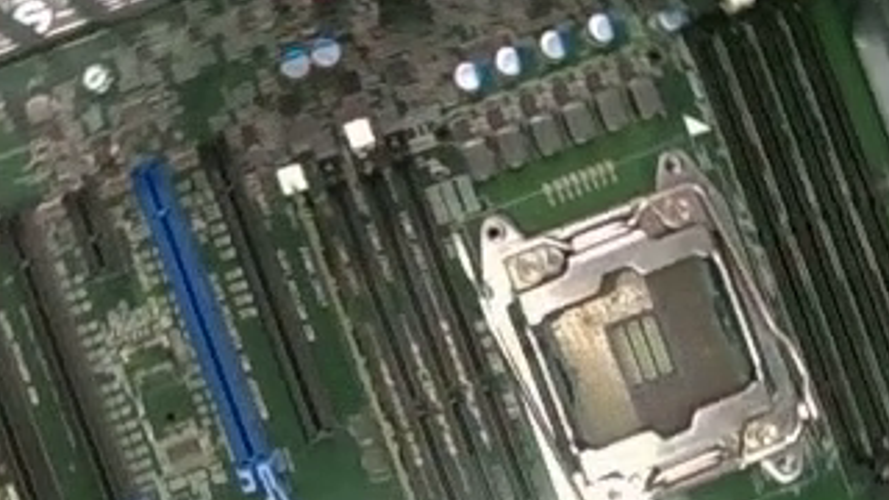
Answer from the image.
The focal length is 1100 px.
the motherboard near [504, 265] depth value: 31.8 cm
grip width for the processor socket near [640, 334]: 7.3 cm
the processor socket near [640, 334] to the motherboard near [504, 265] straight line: 4.5 cm
